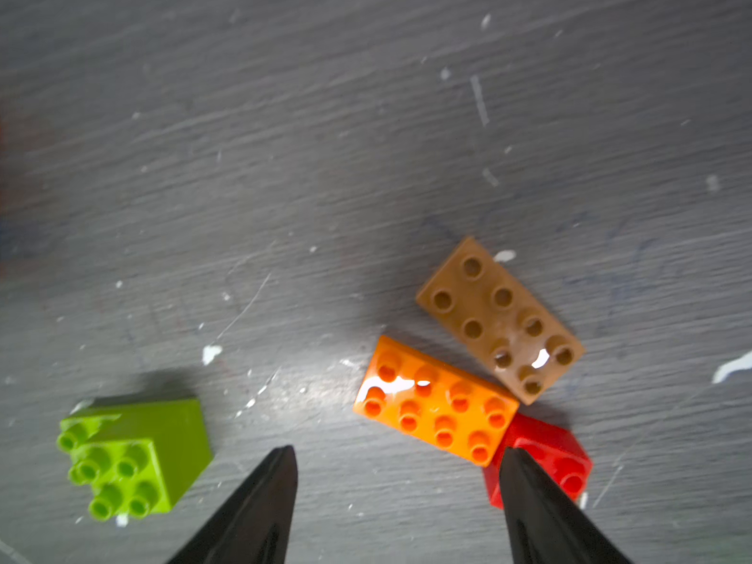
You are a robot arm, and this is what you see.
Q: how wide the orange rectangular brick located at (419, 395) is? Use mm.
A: About 32 mm across.
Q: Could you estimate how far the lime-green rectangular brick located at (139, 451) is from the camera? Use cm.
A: Roughly 12.5 cm from the viewpoint.
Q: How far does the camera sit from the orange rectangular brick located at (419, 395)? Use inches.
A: Looks like 5.0 in.
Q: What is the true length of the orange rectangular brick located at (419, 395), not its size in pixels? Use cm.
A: 5.9 cm, roughly.
